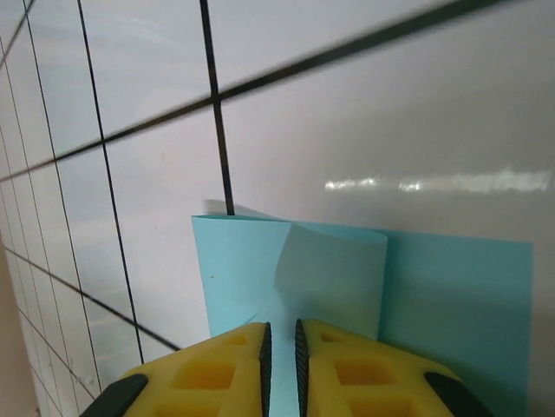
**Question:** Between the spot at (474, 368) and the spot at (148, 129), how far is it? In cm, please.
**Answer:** 13.2 centimetres

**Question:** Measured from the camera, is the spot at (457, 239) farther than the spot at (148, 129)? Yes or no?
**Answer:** no

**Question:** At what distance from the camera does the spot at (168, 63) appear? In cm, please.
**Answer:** 12.0 centimetres

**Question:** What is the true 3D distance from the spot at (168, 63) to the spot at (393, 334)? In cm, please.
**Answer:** 11.1 centimetres

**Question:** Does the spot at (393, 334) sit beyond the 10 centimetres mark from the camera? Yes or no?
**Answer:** no

